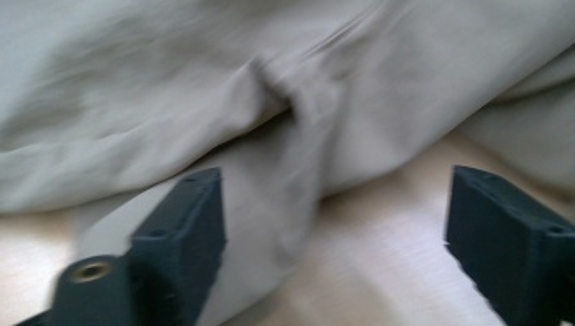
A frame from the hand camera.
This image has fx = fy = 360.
From the viewpoint of this photo, the surface at 25,258 is 142 mm away.
Between the surface at 120,198 and the surface at 496,128, the more distant from the lens is the surface at 496,128.
The surface at 143,183 has a depth from the camera of 148 mm.
Looking through the camera, the surface at 150,145 is about 151 mm away.
The surface at 496,128 and the surface at 150,145 sit about 166 mm from each other.
In this image, the depth of the surface at 4,145 is roughly 158 mm.
The photo places the surface at 70,102 at a depth of 164 mm.
